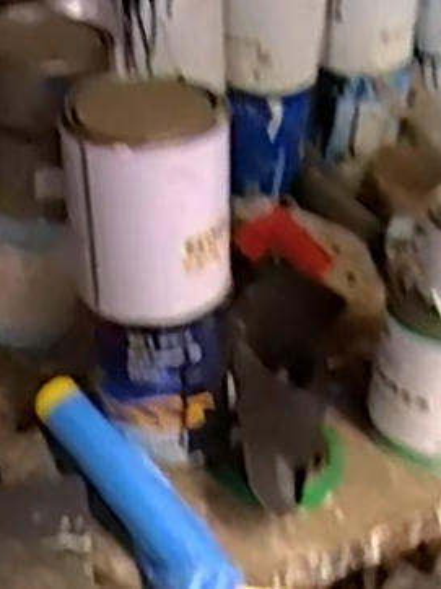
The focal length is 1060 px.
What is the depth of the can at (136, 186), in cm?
71.0
